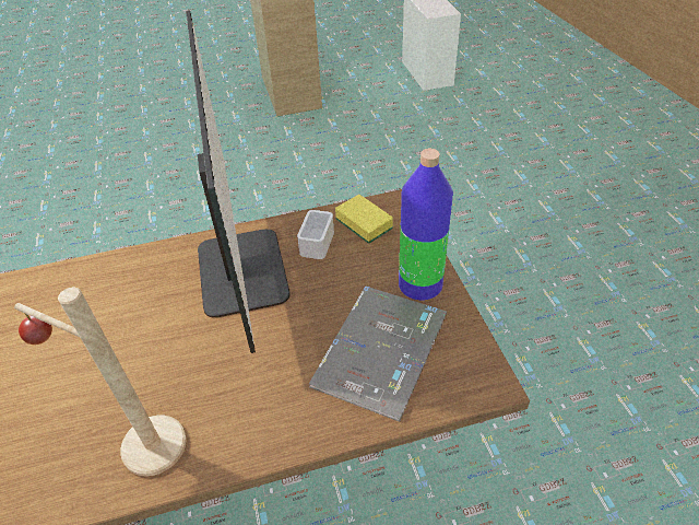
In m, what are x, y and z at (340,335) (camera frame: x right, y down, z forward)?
(-0.017, 0.133, 1.084)

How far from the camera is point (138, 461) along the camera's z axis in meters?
0.92

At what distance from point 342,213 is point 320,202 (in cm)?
129.8

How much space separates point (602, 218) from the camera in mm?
2440

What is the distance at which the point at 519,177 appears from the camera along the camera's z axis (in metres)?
2.65

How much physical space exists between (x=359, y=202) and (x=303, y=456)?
1.921 ft

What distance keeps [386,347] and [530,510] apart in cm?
88.1

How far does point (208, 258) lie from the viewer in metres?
1.24

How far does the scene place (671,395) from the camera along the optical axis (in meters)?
1.85

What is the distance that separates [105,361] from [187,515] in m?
1.06

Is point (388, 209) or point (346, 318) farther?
point (388, 209)

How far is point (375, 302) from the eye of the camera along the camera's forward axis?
1137 mm

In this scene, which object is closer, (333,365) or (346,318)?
(333,365)

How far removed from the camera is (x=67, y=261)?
1.26 metres

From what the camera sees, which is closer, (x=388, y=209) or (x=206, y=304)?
(x=206, y=304)

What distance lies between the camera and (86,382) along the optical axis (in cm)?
104.6

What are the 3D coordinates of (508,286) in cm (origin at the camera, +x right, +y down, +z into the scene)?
(59.0, 8.7, 219.8)

